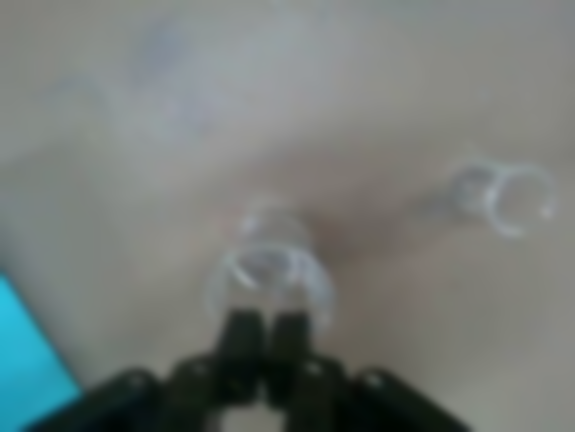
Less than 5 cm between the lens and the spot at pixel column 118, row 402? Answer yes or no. No
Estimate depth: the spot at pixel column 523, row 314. About 34.0 cm.
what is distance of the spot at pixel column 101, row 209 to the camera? Maybe 28.9 cm.
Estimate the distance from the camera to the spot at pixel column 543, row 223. About 31.6 cm.
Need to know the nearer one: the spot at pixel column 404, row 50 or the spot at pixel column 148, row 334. The spot at pixel column 404, row 50 is closer to the camera.
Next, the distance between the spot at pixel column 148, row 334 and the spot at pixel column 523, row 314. Around 36.3 cm.
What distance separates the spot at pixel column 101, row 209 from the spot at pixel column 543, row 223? Approximately 39.1 cm.
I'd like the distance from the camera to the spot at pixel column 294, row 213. About 30.0 cm from the camera.
